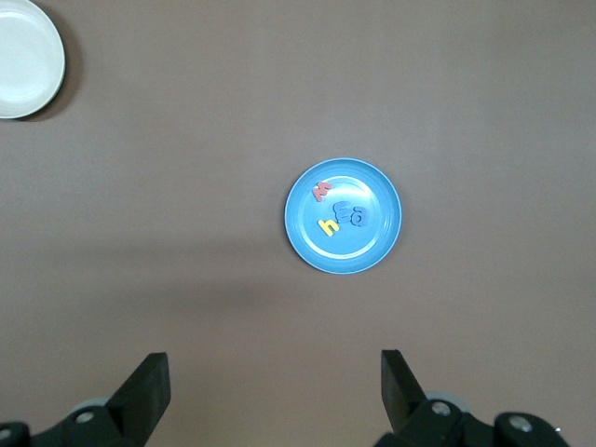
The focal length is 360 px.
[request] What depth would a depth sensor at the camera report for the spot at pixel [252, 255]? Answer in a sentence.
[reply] Its depth is about 25.1 inches.
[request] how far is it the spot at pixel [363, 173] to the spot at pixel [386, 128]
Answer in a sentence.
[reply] The distance is about 3.5 inches.
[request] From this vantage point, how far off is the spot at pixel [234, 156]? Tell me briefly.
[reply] 24.5 inches, roughly.
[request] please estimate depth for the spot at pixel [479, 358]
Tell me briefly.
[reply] About 25.8 inches from the camera.
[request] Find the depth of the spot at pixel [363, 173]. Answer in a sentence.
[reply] The camera is 24.3 inches from the spot at pixel [363, 173].
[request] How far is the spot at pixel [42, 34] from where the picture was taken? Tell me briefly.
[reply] Around 23.4 inches.
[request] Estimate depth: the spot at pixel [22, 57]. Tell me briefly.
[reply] 23.6 inches, roughly.
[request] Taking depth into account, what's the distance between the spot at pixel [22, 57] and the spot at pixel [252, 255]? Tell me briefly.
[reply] About 20.1 inches apart.
